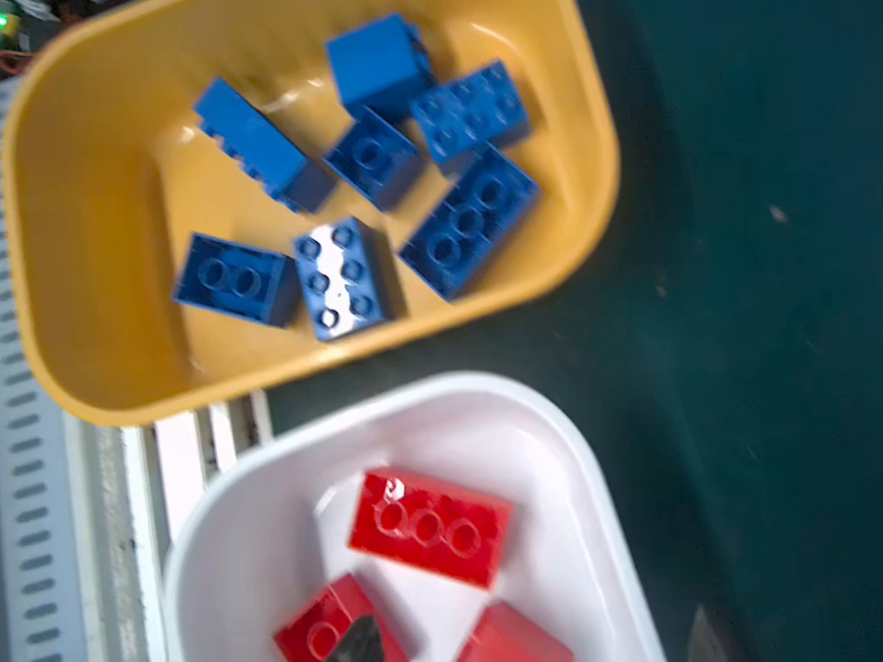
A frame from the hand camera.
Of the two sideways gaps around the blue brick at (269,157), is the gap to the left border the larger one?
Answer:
no
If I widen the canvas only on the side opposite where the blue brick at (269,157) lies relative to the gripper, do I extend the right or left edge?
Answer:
right
